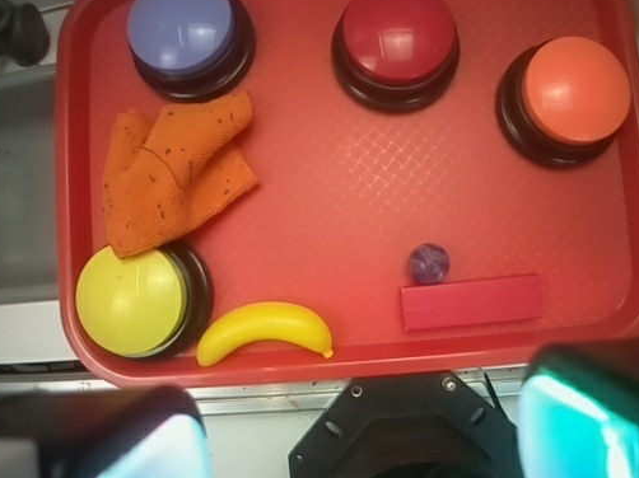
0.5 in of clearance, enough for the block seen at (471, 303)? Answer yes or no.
No
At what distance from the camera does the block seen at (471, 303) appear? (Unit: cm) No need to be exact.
28 cm
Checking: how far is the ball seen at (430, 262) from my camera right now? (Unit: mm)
268 mm
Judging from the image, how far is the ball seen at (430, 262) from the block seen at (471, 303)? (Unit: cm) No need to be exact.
4 cm
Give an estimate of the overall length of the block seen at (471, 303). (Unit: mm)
94 mm
